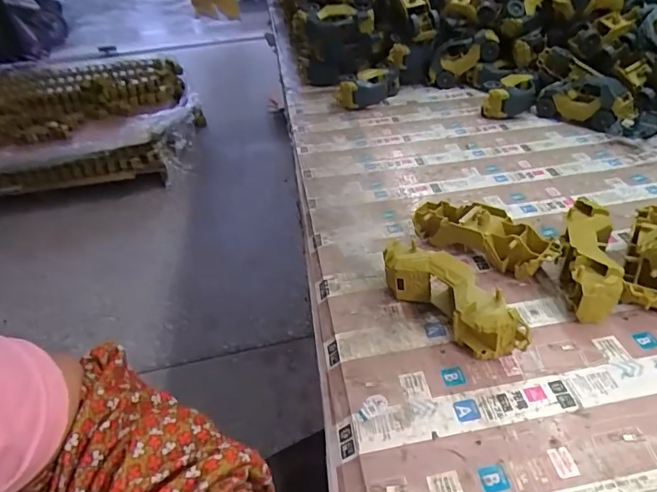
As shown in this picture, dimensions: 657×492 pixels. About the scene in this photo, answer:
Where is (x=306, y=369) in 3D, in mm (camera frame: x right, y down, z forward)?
(-60, 364, 1371)

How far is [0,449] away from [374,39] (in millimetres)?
1087

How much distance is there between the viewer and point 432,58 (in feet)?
3.557

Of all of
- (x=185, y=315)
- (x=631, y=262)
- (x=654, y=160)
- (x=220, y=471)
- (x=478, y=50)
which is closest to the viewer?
(x=220, y=471)

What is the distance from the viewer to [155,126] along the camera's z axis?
2646 mm

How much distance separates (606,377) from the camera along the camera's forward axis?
0.388 meters

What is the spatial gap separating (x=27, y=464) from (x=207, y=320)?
4.595ft

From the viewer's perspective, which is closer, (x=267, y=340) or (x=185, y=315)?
(x=267, y=340)

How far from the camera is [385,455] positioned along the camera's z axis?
36.4 cm

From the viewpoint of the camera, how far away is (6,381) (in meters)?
0.277

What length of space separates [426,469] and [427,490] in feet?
0.051

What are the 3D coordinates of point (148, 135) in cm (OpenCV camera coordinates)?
(-94.2, -58.5, 254.7)

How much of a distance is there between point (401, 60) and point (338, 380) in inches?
34.08

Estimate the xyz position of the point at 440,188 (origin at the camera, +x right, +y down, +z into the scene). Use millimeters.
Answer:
(177, -91, 718)

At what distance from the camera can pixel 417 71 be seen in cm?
110.6

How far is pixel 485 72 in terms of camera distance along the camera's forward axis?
1045 mm

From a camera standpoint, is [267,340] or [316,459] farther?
[267,340]

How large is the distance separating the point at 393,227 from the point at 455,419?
0.306 m

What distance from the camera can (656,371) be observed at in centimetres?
38.6

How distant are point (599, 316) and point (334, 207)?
0.387 metres

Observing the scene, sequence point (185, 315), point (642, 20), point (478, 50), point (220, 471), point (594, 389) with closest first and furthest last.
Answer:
point (220, 471), point (594, 389), point (642, 20), point (478, 50), point (185, 315)

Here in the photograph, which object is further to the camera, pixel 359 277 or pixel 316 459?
pixel 359 277

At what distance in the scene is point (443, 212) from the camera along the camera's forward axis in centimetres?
57.9
